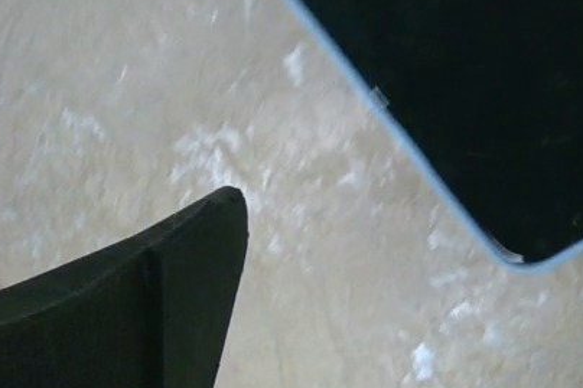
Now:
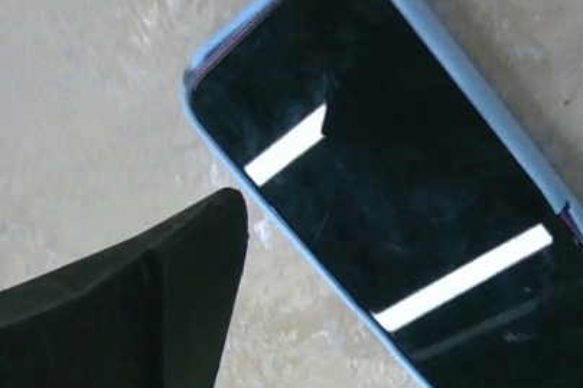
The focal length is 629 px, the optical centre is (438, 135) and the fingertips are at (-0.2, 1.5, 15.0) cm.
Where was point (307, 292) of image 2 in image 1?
[335, 131]
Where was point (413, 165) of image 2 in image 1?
out of view
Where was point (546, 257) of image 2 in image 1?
out of view
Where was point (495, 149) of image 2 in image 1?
out of view
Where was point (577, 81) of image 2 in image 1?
out of view
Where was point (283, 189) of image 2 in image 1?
out of view
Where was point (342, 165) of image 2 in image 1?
out of view
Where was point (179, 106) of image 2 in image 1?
out of view
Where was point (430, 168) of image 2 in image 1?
out of view
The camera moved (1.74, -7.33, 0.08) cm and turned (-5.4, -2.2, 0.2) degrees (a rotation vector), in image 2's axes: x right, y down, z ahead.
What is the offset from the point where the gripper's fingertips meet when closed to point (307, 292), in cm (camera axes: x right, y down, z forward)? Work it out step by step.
Same point in image 1: (335, 131)
Lens distortion: small
Without the rotation = (335, 131) rotated by (5.4, 2.2, -0.2) degrees = (359, 72)
Disparity in y = 72 - 292 = -220 px
Pixels from centre = 72 - 135 = -63 px
Depth = (focal length · move down - pixels from centre · move ahead) / disparity = (629 · (-7.33) - (-63) · 0.08) / (-220) = (-4610.57 - (-5.04)) / (-220) = -4605.53 / (-220) = 20.9 cm
Right of the camera = (x - centre x) · depth / focal length = (307 - 438) · 20.9 / 629 = -4.4 cm
Down from the camera = (y - centre y) · depth / focal length = (292 - 135) · 20.9 / 629 = 5.2 cm
Offset = (right, down, depth) - fingertips = (-4.4, 5.2, 20.9) - (-0.2, 1.5, 15.0) = (-4.2, 3.7, 5.9) cm
Is that point where the fingertips would close? no
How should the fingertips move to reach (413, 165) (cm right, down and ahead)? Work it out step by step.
Same point in image 1: out of view, so can't triangulate
Estimated depth ≈ 16.4 cm
Right of the camera = (x - centre x) · depth / focal length = (413 - 438) · 16.4 / 629 = -0.7 cm
Down from the camera = (y - centre y) · depth / focal length = (165 - 135) · 16.4 / 629 = 0.8 cm
Offset = (right, down, depth) - fingertips = (-0.7, 0.8, 16.4) - (-0.2, 1.5, 15.0) = (-0.5, -0.7, 1.4) cm
Is that point where the fingertips would close? maybe
